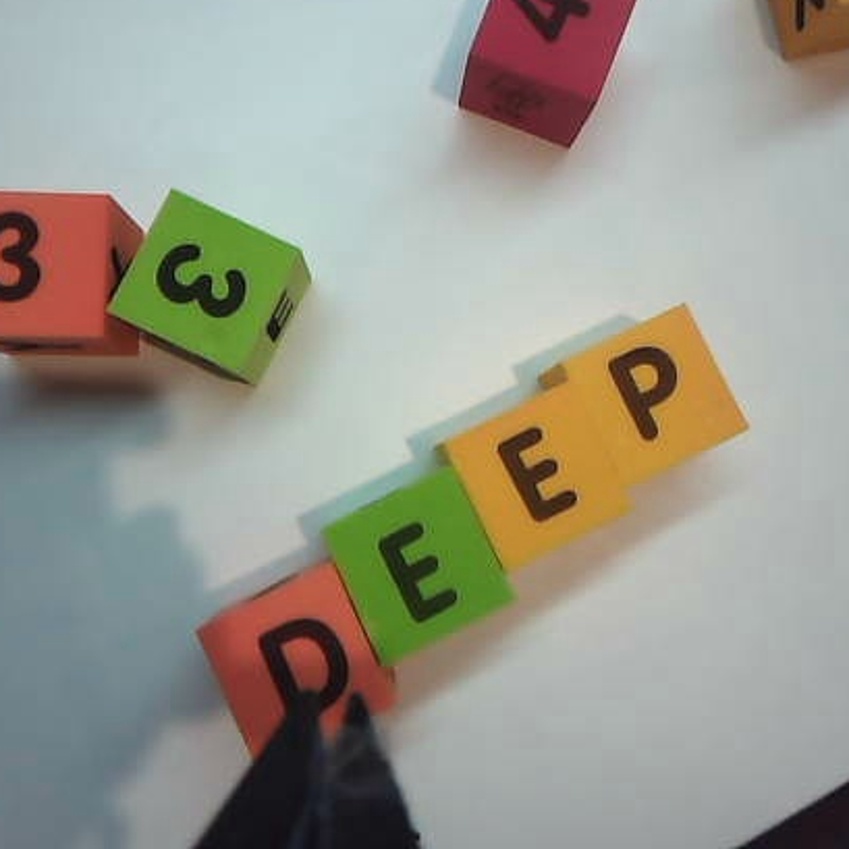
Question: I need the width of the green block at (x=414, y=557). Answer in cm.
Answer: Looks like 5.0 cm.

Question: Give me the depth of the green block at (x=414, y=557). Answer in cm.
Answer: That's 32.0 cm.

